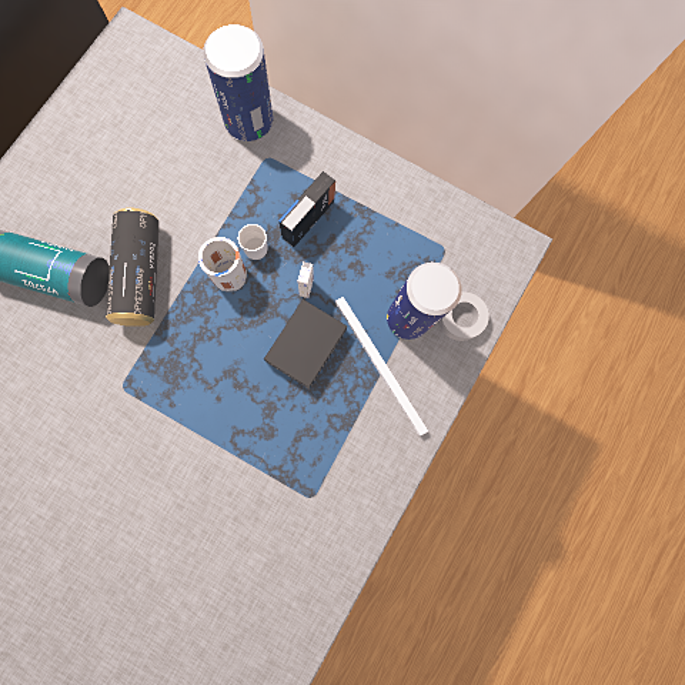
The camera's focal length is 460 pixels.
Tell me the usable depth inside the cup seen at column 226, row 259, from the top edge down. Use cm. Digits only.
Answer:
6
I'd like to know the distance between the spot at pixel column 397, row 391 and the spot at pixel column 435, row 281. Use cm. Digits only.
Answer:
16
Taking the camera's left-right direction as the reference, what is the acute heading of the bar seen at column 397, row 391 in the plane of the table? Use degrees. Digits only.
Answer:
58
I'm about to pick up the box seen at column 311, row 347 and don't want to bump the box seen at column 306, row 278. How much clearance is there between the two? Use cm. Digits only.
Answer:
1
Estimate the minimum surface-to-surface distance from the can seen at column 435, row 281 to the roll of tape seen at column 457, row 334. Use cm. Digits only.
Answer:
1
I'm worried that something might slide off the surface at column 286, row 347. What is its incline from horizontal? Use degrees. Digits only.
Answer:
0
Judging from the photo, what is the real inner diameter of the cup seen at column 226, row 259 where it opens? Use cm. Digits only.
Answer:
4
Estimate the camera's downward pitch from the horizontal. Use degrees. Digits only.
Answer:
79
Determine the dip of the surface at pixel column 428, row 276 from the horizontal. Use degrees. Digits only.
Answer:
0
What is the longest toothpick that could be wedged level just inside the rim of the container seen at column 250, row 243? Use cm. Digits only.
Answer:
3
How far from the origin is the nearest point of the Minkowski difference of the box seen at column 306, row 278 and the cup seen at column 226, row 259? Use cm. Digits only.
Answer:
7
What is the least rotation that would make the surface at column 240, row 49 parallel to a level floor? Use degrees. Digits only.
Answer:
0
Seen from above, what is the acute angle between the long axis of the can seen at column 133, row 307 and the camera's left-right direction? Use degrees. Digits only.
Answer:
89
